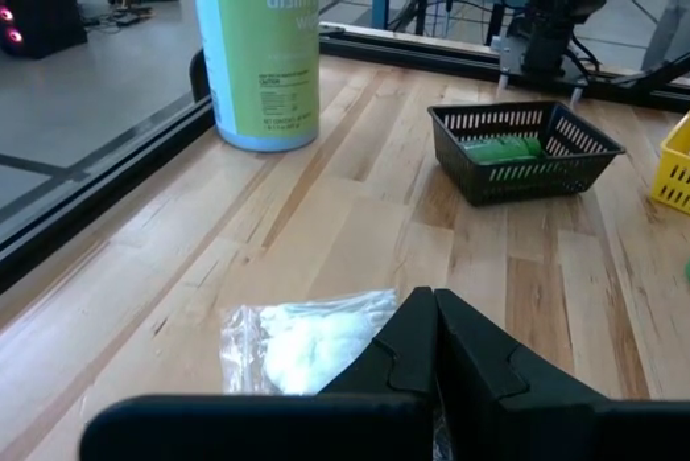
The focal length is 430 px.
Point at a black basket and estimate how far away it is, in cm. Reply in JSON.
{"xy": [467, 119], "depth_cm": 43.6}
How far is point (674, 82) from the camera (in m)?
0.649
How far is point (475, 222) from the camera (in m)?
0.373
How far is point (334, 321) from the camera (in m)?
0.253
